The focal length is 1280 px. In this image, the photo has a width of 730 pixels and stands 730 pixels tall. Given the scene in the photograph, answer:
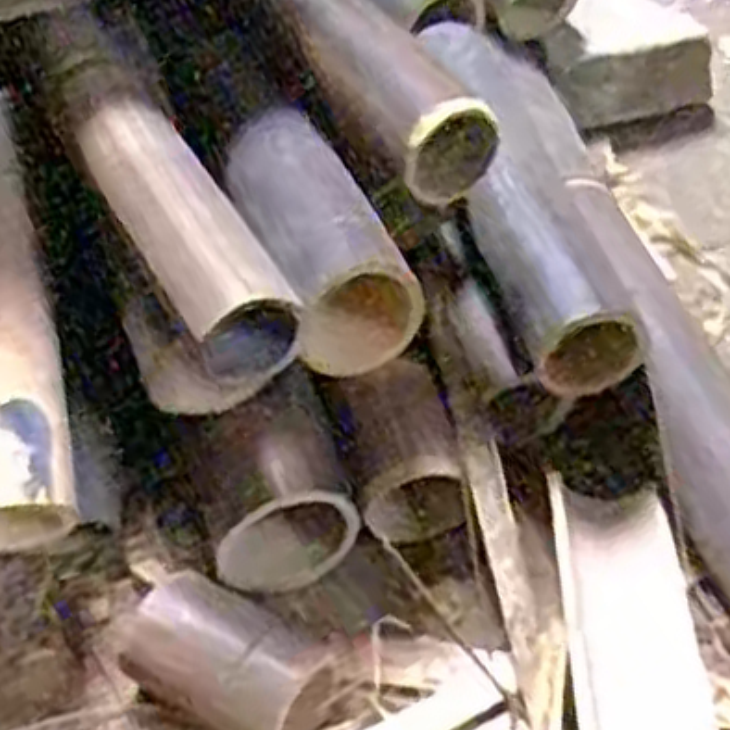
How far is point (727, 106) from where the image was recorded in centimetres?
91.3

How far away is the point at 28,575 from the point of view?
0.698 meters

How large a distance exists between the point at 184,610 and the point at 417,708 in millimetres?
120

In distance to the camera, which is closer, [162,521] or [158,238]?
[158,238]

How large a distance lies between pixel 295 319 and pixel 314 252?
0.031 metres

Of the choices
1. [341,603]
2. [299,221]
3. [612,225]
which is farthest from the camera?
[612,225]

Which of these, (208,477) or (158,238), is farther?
(208,477)

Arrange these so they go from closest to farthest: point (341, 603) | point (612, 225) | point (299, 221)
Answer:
point (299, 221), point (341, 603), point (612, 225)

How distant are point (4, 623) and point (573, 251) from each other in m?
0.360

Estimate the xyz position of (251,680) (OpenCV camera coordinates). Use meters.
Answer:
(-0.052, 0.146, 0.604)

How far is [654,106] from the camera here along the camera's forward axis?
0.894 meters

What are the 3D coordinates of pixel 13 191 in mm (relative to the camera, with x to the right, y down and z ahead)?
(-188, -93, 686)

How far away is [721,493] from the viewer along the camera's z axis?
63.1 centimetres

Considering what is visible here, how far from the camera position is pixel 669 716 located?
600 mm

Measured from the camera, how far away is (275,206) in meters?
0.624

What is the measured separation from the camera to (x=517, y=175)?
0.730 metres

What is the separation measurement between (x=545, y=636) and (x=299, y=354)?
0.589ft

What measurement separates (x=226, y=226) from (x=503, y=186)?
173 mm

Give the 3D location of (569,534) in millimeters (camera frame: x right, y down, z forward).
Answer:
(106, 88, 666)

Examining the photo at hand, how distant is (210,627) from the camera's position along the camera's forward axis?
61.6 centimetres

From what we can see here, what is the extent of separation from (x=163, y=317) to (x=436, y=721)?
23.3 cm

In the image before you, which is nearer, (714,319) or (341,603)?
(341,603)

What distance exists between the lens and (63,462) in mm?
622
